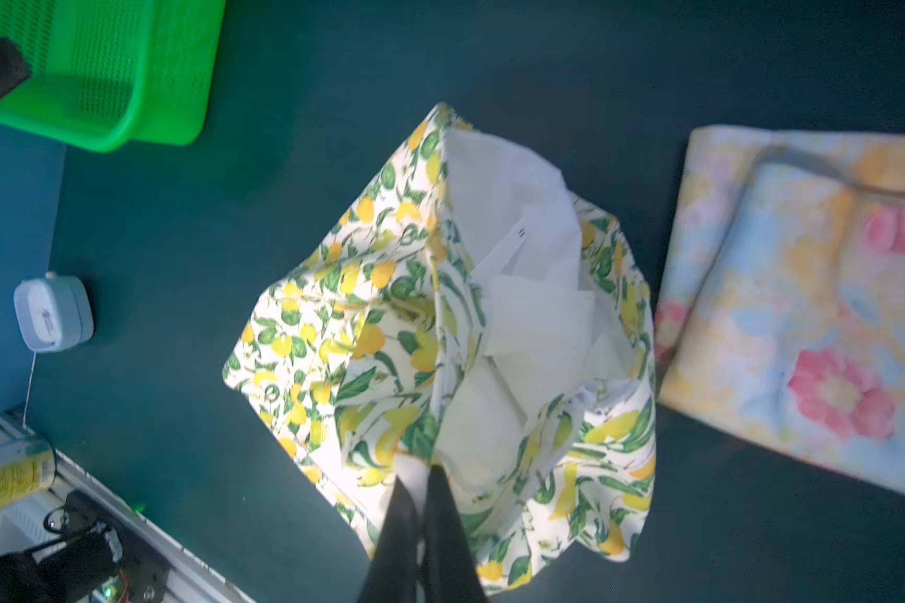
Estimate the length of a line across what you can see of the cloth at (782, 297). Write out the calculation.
Physical size ≈ 19.0 cm
Opposite edges: (782, 132), (782, 453)
Size in pixels = 453 − 132 = 321 px
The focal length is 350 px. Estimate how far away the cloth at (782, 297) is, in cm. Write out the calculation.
Distance from the camera = focal length × physical size ÷ size in pixels = 350 × 19.0 ÷ 321 = 20.7 cm
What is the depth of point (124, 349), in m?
0.473
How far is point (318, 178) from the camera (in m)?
0.367
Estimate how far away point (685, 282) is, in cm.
24.8
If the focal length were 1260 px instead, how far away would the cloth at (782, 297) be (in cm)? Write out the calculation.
Distance from the camera = focal length × physical size ÷ size in pixels = 1260 × 19.0 ÷ 321 = 74.6 cm
